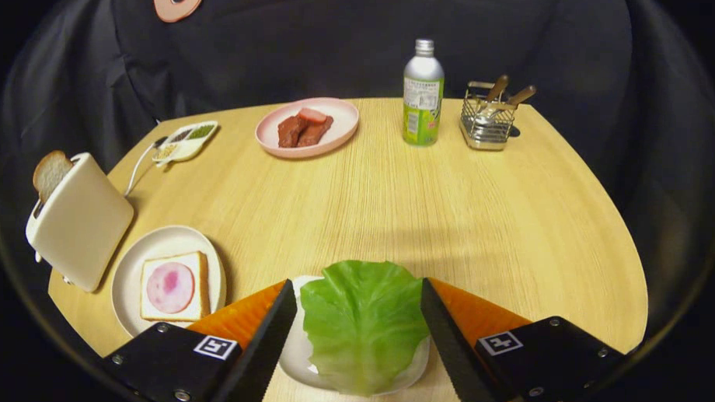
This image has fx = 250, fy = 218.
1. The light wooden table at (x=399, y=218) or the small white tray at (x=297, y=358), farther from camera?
the light wooden table
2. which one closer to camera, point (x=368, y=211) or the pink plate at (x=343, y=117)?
point (x=368, y=211)
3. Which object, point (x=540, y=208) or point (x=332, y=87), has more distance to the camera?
point (x=332, y=87)
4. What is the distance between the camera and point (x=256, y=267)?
10.6 inches
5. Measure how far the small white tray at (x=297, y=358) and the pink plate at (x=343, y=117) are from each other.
17.8 inches
